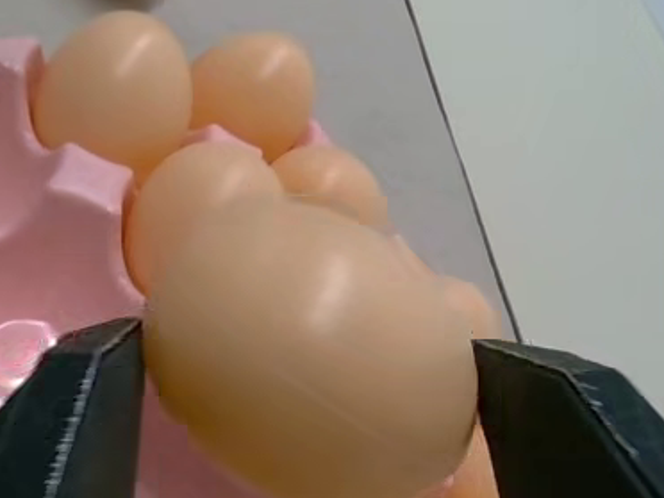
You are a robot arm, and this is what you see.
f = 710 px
1. What is the depth value of pixel (418, 170), in centimeters? A rough figure will do. Tell me briefly.
Pixel (418, 170) sits about 31 cm away.
2. Point to an egg, then give the depth in centimeters.
(307, 356), 8 cm
